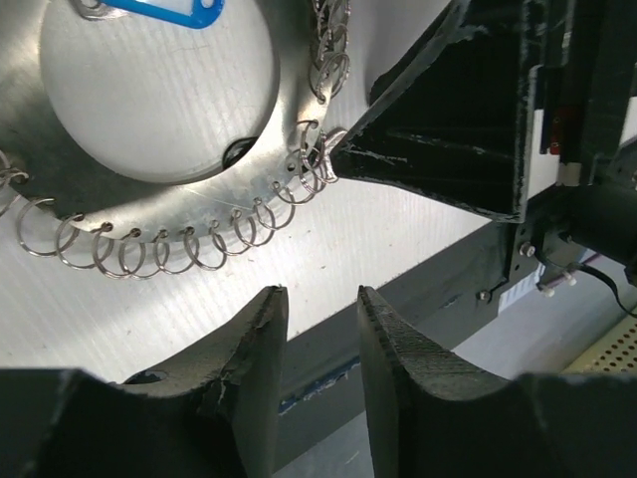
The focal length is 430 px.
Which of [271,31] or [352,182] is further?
[352,182]

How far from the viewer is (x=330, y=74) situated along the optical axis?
0.200 metres

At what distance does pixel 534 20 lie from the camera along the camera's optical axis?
0.105 meters

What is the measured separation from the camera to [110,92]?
157 millimetres

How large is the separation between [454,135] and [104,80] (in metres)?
0.124

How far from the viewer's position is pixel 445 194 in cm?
15.5

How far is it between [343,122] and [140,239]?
0.111 metres

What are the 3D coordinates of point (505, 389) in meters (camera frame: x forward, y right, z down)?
(0.033, 0.015, 0.012)

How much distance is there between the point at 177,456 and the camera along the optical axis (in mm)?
52

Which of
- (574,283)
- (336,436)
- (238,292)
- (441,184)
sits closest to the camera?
(441,184)

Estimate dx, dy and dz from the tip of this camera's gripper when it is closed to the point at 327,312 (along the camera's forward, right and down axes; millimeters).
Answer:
(129, 2, 26)

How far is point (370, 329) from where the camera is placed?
10.3cm

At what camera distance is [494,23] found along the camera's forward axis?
114mm

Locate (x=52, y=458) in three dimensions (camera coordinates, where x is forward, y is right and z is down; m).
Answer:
(0.031, -0.019, 0.015)

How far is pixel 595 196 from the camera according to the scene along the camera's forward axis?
0.365 meters

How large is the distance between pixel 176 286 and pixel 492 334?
339mm

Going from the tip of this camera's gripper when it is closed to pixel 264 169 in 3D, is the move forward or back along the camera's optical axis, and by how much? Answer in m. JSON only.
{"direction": "forward", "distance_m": 0.056}

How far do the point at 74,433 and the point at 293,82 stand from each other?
180mm

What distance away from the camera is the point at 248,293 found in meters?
0.235

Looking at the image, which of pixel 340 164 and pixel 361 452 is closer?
pixel 340 164

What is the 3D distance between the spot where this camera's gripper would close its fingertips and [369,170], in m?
0.057

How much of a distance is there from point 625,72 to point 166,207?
166 millimetres

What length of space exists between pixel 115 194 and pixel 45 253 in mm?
35

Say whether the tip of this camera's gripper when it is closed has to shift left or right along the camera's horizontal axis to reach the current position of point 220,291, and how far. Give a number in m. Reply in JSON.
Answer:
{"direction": "left", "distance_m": 0.055}

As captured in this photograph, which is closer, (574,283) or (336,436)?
(336,436)

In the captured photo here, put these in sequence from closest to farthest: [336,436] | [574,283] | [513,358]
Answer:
1. [336,436]
2. [574,283]
3. [513,358]

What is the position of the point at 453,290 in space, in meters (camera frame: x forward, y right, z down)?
(0.350, 0.114, 0.043)
